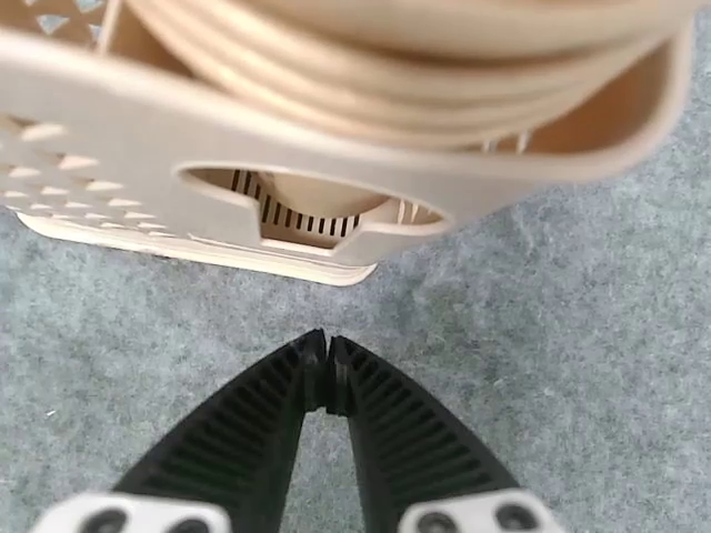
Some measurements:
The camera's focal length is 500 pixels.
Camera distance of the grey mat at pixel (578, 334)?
0.223 meters
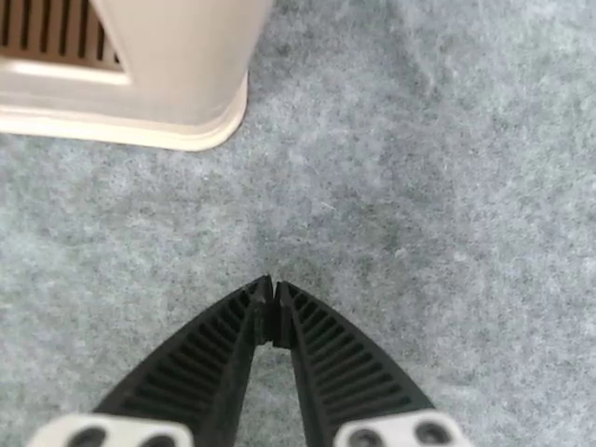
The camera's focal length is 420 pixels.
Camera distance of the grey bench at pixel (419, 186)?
0.153 meters
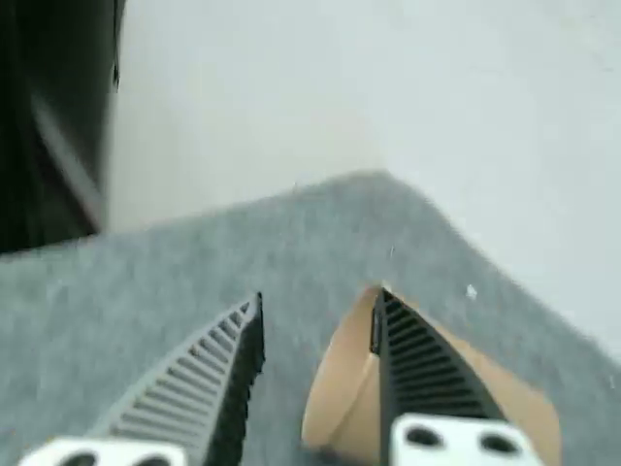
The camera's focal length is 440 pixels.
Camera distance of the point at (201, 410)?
0.083 meters
